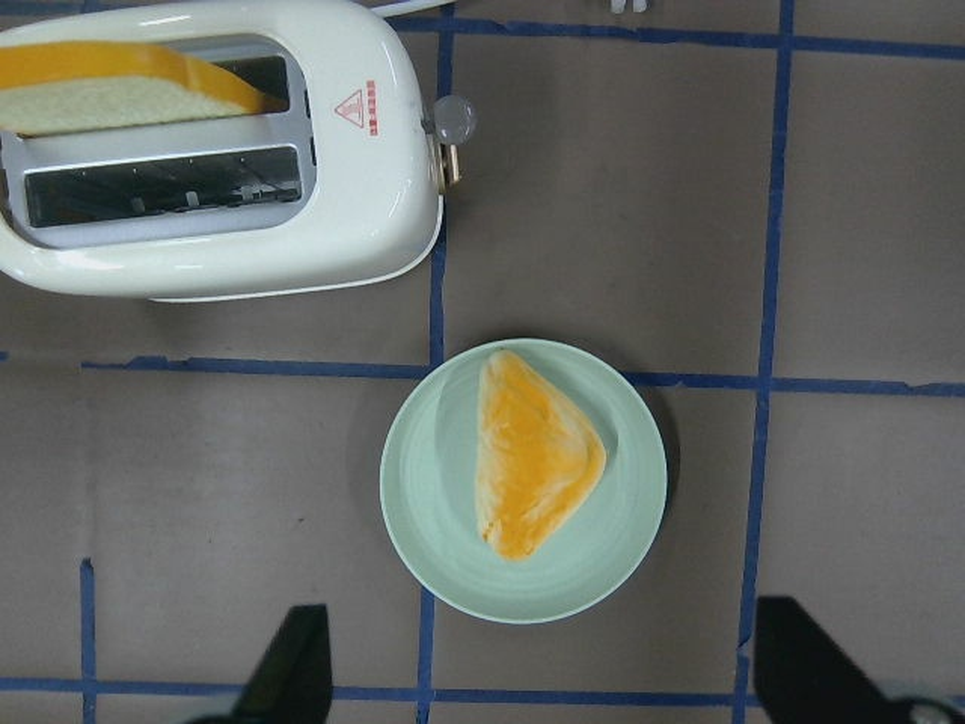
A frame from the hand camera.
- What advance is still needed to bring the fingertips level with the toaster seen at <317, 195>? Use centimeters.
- 18.3 centimeters
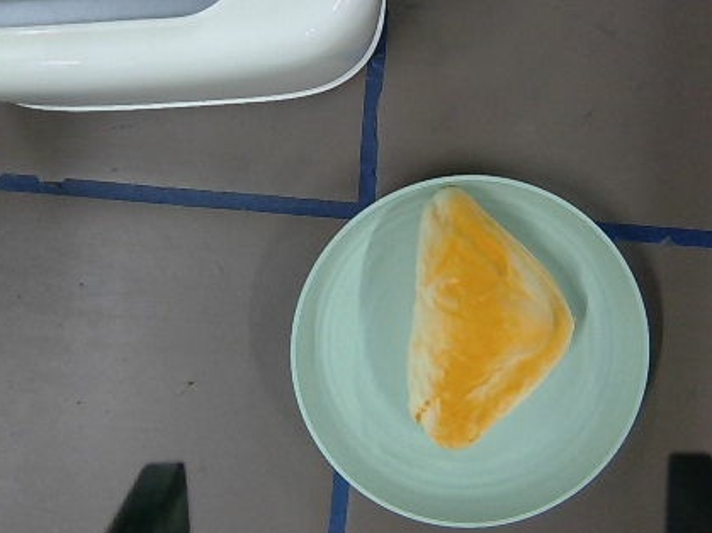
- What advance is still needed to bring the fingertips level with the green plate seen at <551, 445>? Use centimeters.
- 28.5 centimeters
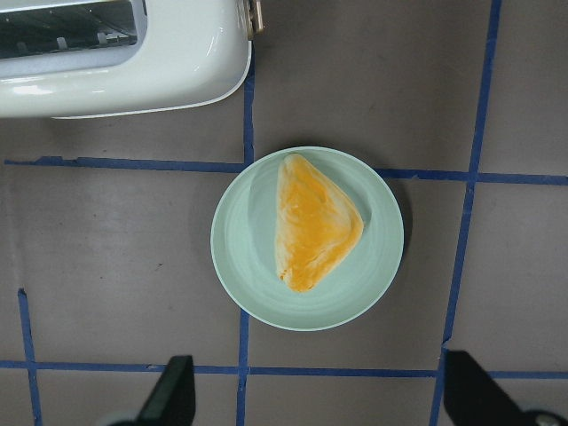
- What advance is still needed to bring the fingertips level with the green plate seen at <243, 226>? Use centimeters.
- 27.7 centimeters
